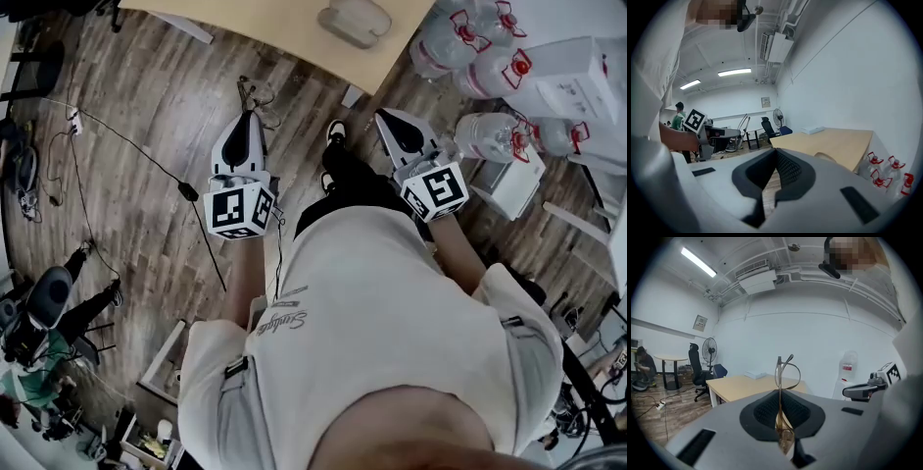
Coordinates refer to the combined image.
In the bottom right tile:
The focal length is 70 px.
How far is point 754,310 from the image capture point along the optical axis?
170.5cm

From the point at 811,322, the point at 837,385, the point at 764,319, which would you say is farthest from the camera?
the point at 764,319

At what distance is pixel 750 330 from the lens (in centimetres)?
162.7

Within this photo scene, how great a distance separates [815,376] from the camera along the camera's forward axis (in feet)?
3.642

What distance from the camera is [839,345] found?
1.042m

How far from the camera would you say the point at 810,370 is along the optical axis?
1153 millimetres

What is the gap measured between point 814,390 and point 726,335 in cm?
285.5

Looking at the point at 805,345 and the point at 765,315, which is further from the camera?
the point at 765,315

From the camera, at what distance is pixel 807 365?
1.177 m

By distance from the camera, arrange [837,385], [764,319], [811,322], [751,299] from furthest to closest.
1. [751,299]
2. [764,319]
3. [811,322]
4. [837,385]

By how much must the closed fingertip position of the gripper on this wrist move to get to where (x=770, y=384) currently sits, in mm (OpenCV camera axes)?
(-113, 345, 739)

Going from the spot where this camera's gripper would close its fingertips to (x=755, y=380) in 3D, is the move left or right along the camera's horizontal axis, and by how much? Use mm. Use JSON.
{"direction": "left", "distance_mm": 327}

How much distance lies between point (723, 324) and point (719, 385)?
8.577ft

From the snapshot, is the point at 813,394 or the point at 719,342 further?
the point at 719,342

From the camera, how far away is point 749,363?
1511mm

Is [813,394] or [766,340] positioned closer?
[813,394]

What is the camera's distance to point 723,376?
1049mm

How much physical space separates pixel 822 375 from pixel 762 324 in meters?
1.681

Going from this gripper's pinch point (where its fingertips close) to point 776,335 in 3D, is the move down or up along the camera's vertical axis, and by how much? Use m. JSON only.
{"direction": "up", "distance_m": 0.427}

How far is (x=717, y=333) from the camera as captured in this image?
84.49 inches

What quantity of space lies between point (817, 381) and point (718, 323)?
391.8cm

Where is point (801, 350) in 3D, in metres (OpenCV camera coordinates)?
(0.426, -0.060, 1.239)

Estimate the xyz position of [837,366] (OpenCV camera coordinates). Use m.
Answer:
(1.084, 0.233, 1.015)

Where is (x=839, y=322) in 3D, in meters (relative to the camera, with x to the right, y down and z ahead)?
(1.273, -0.657, 1.073)

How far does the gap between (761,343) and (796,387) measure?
1116 millimetres

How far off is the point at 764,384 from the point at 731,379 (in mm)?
429

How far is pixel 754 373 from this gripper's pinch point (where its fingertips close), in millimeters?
994
